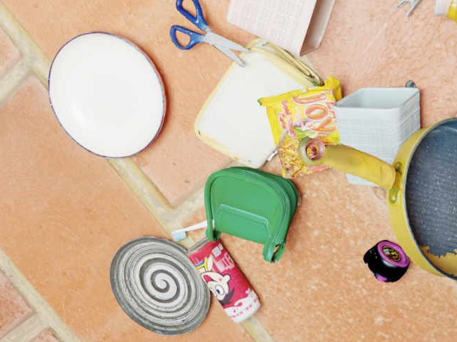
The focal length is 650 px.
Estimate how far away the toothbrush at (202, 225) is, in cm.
97.1
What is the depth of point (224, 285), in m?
0.964
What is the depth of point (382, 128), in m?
0.790
